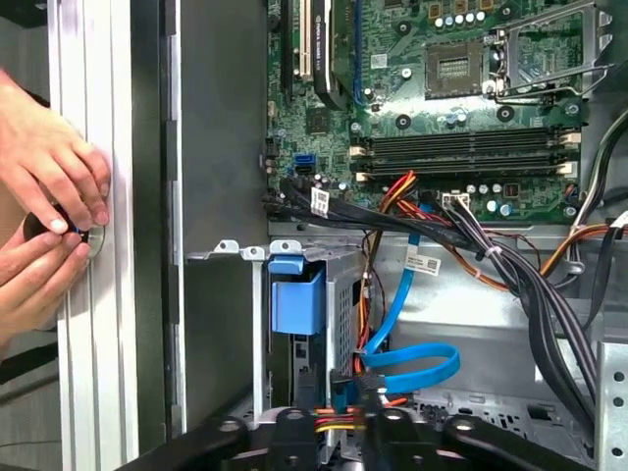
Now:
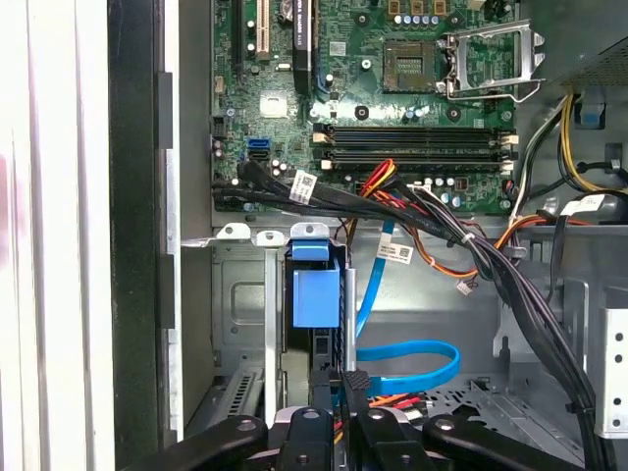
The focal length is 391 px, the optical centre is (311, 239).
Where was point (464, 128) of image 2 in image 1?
[516, 128]
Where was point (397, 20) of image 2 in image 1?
[439, 23]
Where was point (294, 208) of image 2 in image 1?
[319, 221]
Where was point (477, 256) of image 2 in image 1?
[501, 271]
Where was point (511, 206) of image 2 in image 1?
[576, 214]
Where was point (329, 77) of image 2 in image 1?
[366, 90]
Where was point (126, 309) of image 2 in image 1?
[144, 306]
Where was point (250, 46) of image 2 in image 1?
[296, 71]
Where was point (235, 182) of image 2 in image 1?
[282, 195]
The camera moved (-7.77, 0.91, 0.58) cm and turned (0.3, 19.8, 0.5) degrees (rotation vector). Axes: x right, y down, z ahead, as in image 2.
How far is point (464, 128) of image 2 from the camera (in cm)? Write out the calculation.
In image 1: (516, 128)
Lens distortion: small
Without the rotation = (516, 128) rotated by (-0.3, -19.8, -0.5) degrees = (364, 141)
Parallax in x = 364 − 464 = -100 px
Pixels from centre = 364 − 311 = 53 px
Depth = (focal length × move right − pixels from centre × move ahead) / parallax = (391 × (-7.77) − 53 × 0.58) / (-100) = (-3038.07 − 30.74) / (-100) = -3068.81 / (-100) = 30.7 cm
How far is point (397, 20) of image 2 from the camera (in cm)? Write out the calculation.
In image 1: (439, 23)
Lens distortion: small
Without the rotation = (439, 23) rotated by (-0.3, -19.8, -0.5) degrees = (298, 36)
Parallax in x = 298 − 397 = -99 px
Pixels from centre = 298 − 311 = -13 px
Depth = (focal length × move right − pixels from centre × move ahead) / parallax = (391 × (-7.77) − (-13) × 0.58) / (-99) = (-3038.07 − (-7.54)) / (-99) = -3030.53 / (-99) = 30.6 cm
